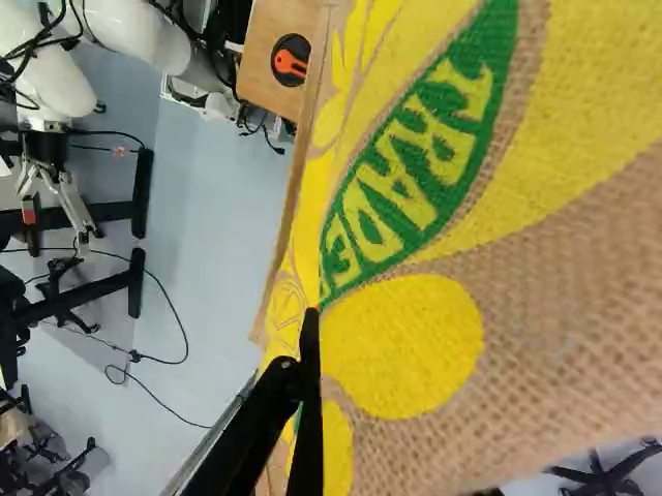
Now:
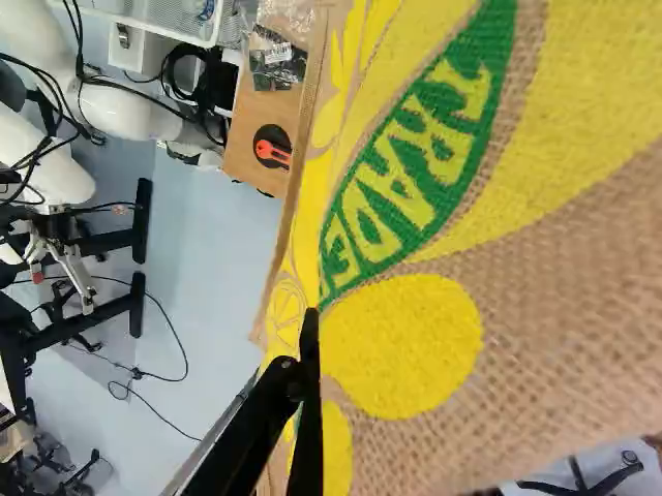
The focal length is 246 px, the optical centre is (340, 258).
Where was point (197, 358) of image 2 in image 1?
[198, 338]
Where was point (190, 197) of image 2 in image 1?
[194, 166]
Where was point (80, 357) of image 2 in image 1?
[76, 339]
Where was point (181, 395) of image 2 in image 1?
[181, 378]
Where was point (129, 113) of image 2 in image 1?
[136, 21]
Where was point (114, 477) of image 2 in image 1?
[110, 465]
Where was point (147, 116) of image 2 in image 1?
[155, 29]
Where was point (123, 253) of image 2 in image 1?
[122, 227]
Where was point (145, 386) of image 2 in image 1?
[143, 370]
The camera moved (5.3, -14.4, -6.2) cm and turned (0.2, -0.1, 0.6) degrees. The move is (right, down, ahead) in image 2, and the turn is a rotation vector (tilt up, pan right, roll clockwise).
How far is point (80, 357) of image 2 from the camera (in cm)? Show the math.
Match in image 1: (76, 339)
Lens distortion: too large to triangulate
Depth ≈ 212.2 cm
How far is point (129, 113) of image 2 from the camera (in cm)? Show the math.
Match in image 1: (136, 21)
Lens distortion: too large to triangulate
Depth ≈ 51.1 cm
